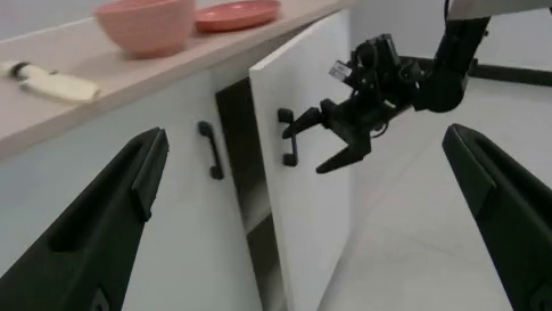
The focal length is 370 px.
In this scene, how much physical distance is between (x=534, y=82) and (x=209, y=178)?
6.977 feet

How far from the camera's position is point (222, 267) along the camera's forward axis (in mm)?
708

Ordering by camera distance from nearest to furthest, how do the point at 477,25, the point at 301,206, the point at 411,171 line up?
the point at 477,25
the point at 301,206
the point at 411,171

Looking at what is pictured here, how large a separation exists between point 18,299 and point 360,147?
56.4 centimetres

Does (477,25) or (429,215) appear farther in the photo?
(429,215)

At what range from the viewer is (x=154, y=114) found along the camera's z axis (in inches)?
20.34

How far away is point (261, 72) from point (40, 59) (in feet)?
1.359

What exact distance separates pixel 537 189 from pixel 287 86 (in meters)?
0.560

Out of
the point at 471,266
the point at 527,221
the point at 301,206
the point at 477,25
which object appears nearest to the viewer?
the point at 527,221

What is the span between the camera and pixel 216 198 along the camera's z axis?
65.4cm

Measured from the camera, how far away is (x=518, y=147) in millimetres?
1598

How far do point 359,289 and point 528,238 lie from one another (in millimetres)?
1061

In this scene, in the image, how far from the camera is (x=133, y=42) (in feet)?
1.839

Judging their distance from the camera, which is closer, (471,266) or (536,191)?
(536,191)

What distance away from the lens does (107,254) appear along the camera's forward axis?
0.288 feet

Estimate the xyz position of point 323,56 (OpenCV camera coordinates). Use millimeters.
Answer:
(96, -199, 759)

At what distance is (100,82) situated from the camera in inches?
19.11

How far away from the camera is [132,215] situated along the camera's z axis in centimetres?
10.5

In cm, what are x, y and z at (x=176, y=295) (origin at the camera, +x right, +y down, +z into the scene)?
(-16.9, 24.0, 63.4)

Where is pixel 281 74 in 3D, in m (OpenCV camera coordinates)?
(0.009, -0.132, 0.617)

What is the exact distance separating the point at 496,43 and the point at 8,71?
2.246 meters

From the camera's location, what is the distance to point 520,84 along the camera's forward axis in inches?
83.66
